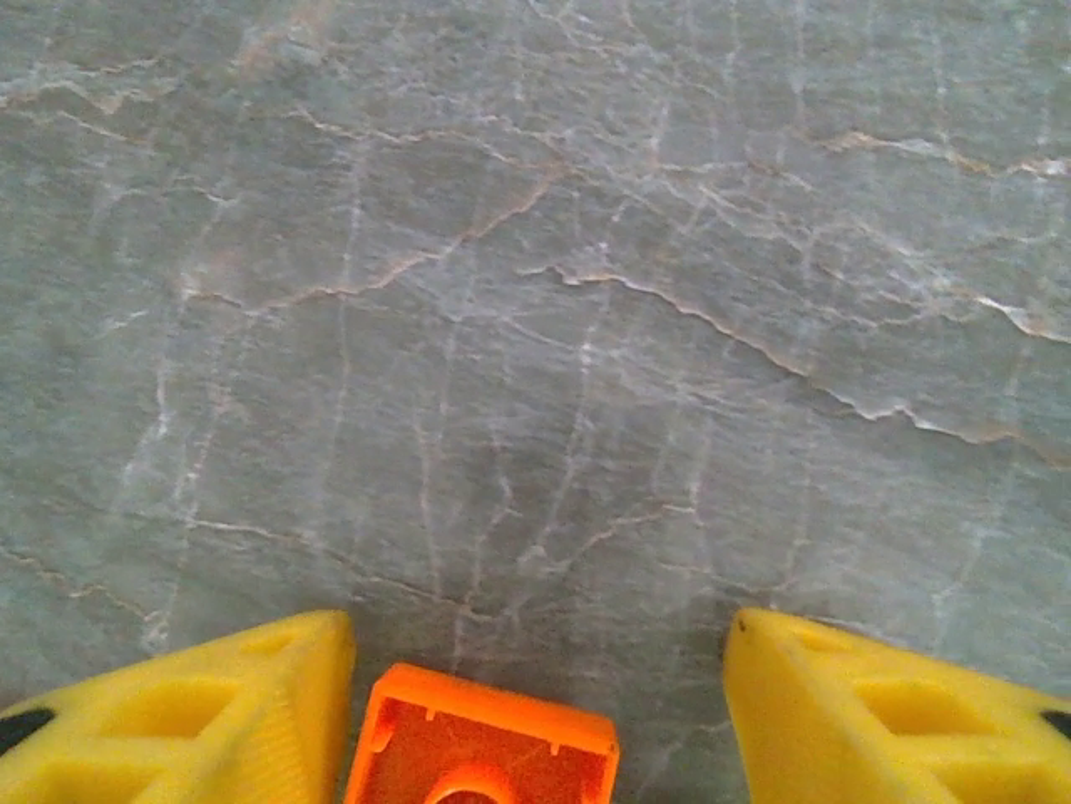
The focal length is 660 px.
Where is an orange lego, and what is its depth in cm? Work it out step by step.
Location: (482, 754)
Endpoints: (360, 734), (614, 734)
Size in the image = 614 - 360 = 254 px
True size ≈ 3.2 cm
Depth = focal length × true size / size in the image = 660 × 3.2 / 254 = 8.3 cm
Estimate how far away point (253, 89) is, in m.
0.108
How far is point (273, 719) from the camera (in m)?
0.068
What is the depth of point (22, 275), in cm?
10.5
